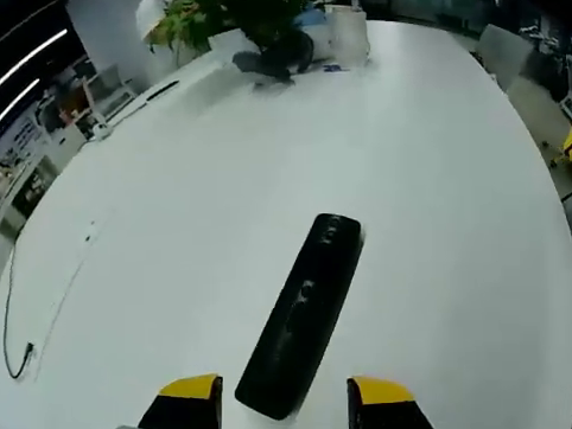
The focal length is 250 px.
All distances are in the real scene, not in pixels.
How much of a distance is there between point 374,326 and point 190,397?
0.126 meters

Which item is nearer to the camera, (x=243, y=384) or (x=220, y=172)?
(x=243, y=384)

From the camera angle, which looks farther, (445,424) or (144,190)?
(144,190)

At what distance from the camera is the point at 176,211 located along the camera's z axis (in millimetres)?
268

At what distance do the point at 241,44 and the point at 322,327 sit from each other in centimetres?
54.4

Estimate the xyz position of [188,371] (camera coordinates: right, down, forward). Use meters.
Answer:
(-0.076, 0.117, 0.154)

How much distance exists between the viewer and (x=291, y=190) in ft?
0.809

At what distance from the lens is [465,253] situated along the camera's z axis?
0.165 m

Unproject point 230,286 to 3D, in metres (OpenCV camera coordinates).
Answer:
(-0.045, 0.057, 0.194)

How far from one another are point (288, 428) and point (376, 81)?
48.9 centimetres

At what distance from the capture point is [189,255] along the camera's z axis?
22.3 centimetres

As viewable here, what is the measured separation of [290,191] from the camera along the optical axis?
0.245m

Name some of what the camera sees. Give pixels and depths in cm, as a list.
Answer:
- remote control (299, 315): 15.4 cm

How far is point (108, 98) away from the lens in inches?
68.20

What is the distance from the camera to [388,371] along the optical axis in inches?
5.06

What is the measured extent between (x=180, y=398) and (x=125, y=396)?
159 millimetres

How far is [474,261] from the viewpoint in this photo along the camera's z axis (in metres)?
0.159

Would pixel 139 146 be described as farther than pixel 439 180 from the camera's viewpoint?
Yes
